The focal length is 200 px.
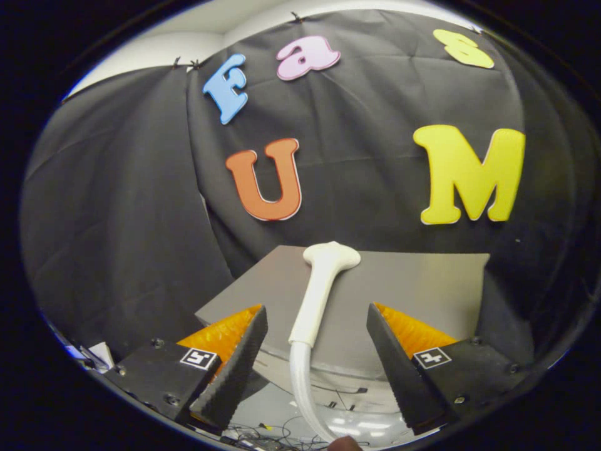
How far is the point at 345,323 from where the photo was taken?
0.222m

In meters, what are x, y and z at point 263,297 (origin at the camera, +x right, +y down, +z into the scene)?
(-0.062, 0.134, 0.306)

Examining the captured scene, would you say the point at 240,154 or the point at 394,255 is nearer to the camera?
the point at 394,255

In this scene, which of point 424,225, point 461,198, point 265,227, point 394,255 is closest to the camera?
point 394,255

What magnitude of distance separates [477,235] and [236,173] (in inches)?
33.11

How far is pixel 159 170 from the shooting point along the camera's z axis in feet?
1.790

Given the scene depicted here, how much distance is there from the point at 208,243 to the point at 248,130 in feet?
1.638

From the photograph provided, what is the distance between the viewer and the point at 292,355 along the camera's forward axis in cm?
18.2

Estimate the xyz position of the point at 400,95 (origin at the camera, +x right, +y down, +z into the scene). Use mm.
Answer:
(264, -419, 389)

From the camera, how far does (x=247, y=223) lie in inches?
29.49

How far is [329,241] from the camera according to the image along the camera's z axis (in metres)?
0.674

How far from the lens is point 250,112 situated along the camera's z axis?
1.836ft

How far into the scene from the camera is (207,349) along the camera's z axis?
0.258ft

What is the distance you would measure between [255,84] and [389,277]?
0.745m

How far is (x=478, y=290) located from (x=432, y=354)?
25.5cm

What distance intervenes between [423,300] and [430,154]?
0.431 m

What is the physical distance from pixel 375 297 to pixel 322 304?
0.080 metres

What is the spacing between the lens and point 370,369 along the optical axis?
0.499 feet

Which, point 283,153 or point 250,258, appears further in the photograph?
point 250,258

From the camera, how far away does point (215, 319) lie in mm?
260

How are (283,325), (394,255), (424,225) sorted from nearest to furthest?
(283,325) < (394,255) < (424,225)

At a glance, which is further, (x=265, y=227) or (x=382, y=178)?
(x=265, y=227)

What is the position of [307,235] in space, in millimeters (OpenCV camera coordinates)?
(24, 38, 697)
